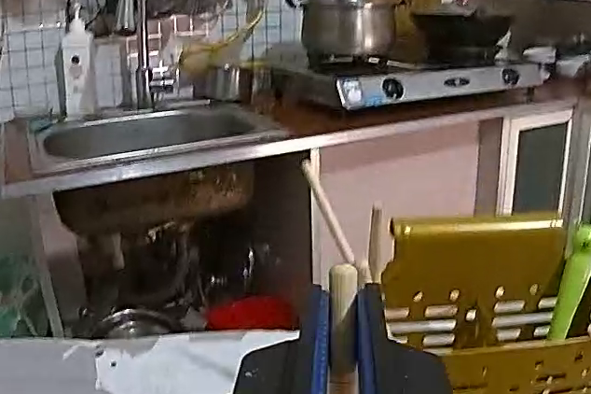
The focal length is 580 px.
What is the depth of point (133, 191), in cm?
105.5
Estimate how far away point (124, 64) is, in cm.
143.7
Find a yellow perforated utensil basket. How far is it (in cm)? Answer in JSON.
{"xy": [515, 351], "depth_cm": 26.1}
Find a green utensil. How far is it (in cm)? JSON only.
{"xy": [578, 275], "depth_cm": 32.0}
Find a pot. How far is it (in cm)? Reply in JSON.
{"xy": [350, 25], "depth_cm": 136.1}
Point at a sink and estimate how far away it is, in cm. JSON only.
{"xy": [154, 132], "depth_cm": 124.0}
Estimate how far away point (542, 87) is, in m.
1.75
